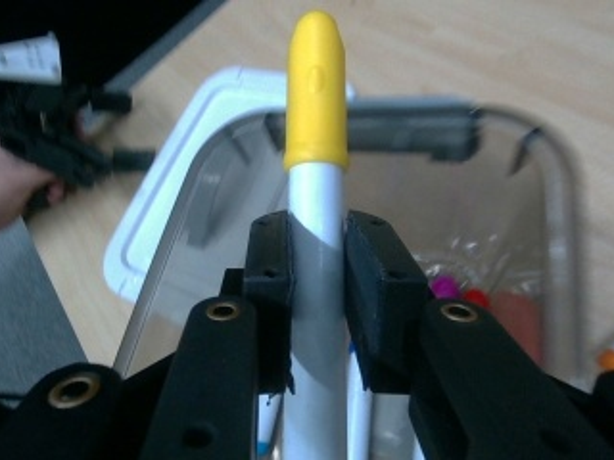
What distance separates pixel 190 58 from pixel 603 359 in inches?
17.51

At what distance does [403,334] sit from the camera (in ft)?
0.253

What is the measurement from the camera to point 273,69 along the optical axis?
1.333ft

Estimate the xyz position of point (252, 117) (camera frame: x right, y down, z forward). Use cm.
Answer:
(-2.8, -5.7, 21.1)

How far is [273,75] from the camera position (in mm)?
392

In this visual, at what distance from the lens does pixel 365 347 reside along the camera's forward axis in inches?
3.22

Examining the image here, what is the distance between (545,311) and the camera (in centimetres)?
14.1

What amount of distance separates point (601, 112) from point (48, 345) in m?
1.324

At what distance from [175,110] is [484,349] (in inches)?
16.59

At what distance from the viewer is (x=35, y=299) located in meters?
1.221

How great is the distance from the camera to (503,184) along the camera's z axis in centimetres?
19.1

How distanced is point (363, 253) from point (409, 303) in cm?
1.6

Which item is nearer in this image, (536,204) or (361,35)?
(536,204)

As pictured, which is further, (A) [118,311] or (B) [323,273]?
(A) [118,311]

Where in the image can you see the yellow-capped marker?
(315, 115)

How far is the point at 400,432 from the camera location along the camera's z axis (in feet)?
0.786

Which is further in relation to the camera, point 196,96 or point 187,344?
point 196,96

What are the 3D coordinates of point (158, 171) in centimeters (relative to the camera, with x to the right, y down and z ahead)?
(-14.0, -5.5, 38.1)
